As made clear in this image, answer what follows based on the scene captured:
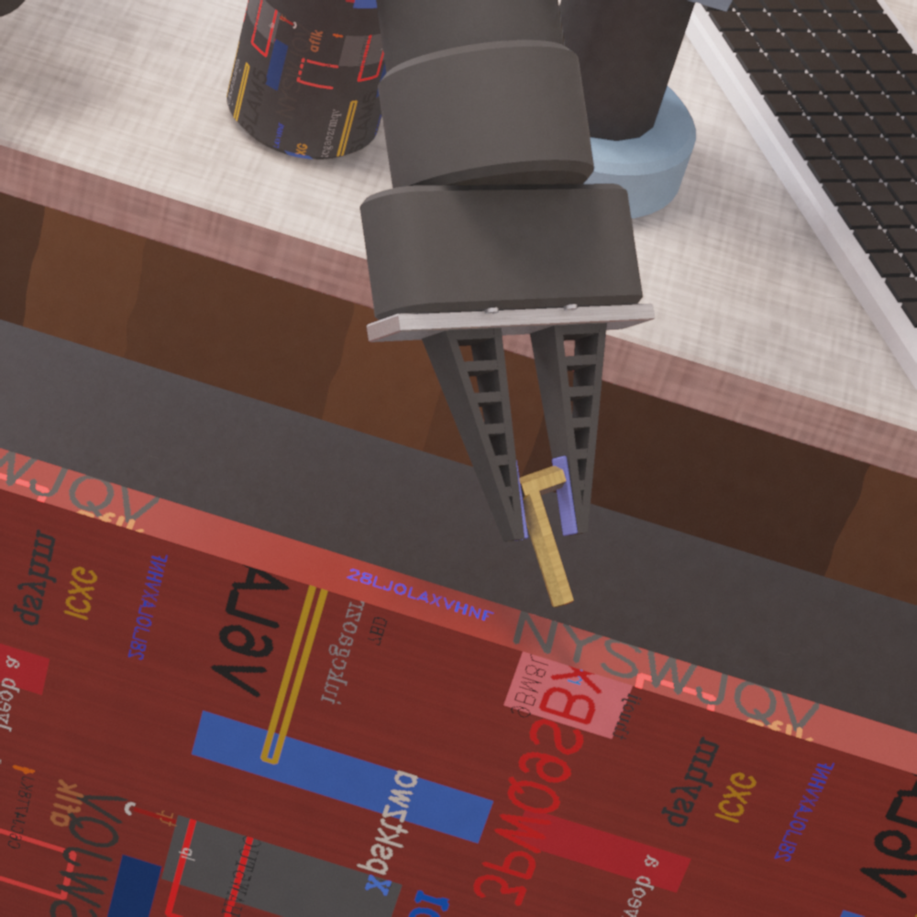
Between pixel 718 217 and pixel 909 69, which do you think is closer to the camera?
pixel 718 217

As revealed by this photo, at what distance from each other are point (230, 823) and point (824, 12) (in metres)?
0.714

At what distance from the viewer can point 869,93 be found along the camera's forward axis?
1.584 m

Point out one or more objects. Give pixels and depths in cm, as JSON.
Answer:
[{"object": "hex key", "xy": [543, 531], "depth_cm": 101.7}]

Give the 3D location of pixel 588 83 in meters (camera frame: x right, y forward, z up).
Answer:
(0.062, 1.434, 0.180)

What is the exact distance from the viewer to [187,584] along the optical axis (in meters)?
1.040

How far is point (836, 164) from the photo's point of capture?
1520mm

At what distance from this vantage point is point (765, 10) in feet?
5.334

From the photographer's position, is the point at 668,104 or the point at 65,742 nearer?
the point at 65,742

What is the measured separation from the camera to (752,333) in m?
1.421

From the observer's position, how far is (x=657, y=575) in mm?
2281

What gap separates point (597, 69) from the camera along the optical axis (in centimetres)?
142.8

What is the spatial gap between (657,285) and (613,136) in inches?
3.11

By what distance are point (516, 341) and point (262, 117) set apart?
16.3 cm

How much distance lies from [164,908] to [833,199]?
0.553 metres

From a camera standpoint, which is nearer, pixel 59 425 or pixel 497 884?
pixel 497 884

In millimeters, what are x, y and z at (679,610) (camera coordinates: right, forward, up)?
(167, 2257, -115)

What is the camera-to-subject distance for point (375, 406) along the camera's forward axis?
7.571 feet
